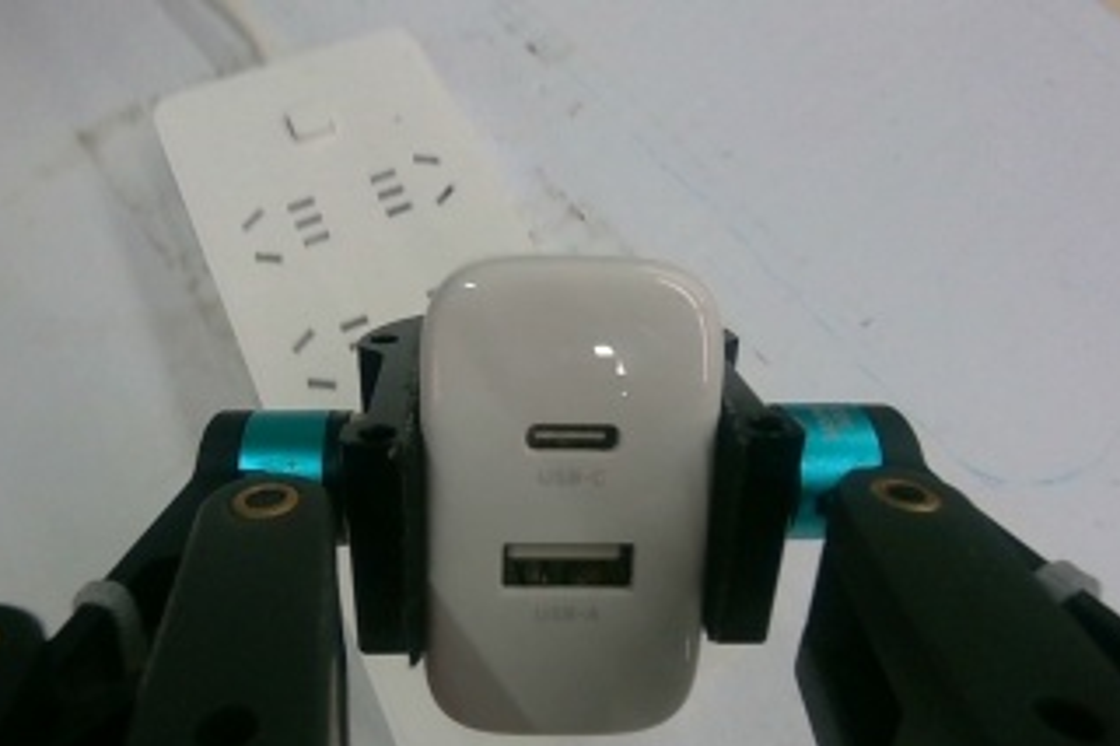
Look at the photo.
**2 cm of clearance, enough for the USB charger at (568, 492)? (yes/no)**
No.

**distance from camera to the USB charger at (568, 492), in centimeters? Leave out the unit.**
9.2

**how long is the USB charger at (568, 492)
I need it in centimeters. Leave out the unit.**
6.1

